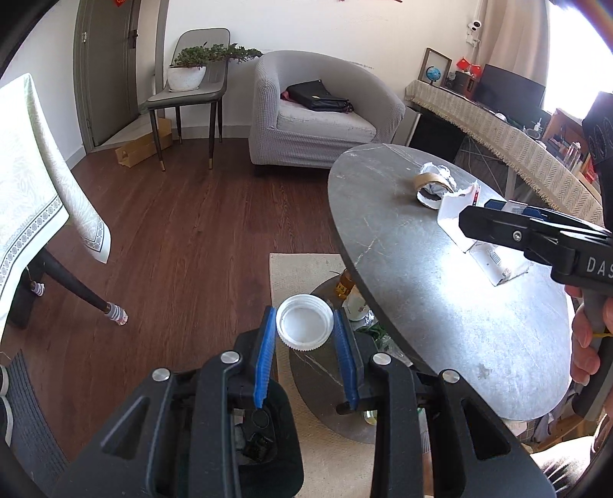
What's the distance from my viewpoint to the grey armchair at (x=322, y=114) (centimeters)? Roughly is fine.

~97 cm

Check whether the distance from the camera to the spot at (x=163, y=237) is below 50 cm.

Nope

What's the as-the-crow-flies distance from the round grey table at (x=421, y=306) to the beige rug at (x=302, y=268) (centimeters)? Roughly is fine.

~67 cm

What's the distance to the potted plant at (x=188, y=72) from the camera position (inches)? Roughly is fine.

~32 in

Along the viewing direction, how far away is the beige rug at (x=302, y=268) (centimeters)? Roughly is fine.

~82 cm

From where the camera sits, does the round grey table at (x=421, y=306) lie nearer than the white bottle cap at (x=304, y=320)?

Nope

